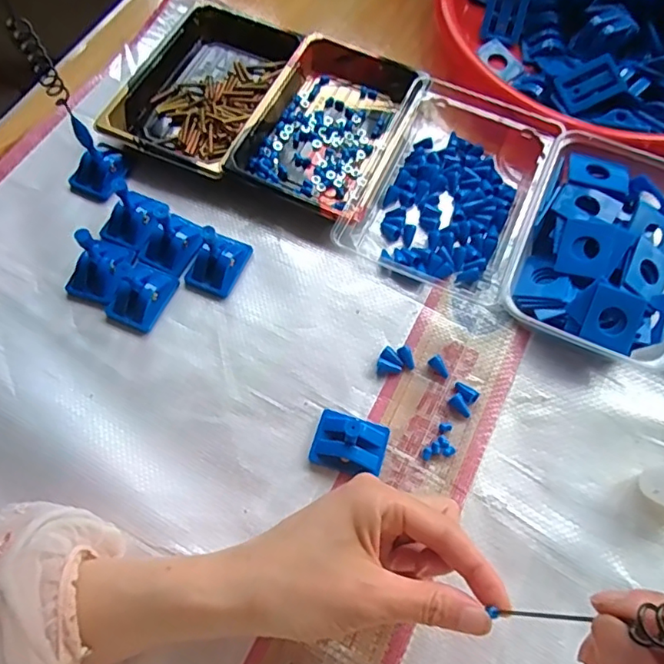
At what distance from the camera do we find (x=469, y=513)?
1.087ft

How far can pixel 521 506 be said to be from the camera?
335 mm

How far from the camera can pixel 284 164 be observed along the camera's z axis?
434 mm

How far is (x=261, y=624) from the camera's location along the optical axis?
0.249 metres

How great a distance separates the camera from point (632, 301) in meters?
0.354

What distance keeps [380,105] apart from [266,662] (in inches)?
16.37

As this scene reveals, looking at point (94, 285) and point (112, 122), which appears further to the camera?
point (112, 122)

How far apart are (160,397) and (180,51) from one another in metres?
0.315

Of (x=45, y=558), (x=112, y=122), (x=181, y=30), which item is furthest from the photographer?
(x=181, y=30)

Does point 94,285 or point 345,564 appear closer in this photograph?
point 345,564

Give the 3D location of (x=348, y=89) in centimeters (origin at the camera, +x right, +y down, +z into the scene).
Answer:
(1.4, -20.7, 47.6)

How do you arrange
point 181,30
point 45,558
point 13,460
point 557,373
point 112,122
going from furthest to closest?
point 181,30 → point 112,122 → point 557,373 → point 13,460 → point 45,558

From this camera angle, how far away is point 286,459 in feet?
1.125

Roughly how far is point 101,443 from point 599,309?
325mm

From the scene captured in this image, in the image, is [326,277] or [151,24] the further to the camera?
[151,24]

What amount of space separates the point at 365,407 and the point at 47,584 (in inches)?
7.73

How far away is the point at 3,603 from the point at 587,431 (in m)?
0.328

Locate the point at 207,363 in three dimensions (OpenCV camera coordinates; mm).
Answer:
(-82, 21, 367)

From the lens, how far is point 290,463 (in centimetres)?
34.2

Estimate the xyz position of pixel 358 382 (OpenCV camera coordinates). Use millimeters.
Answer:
(17, 33, 366)

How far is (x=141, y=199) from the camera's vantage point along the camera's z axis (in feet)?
1.339

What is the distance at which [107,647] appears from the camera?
0.256 m

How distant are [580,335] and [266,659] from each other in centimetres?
26.7
